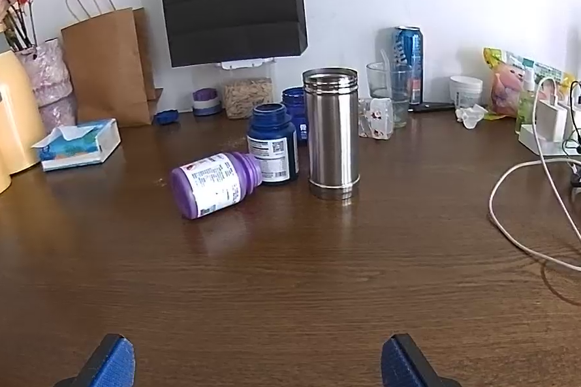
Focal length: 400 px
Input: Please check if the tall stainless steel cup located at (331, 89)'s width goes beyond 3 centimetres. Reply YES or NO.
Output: YES
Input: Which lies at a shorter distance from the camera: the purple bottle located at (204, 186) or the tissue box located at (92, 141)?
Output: the purple bottle
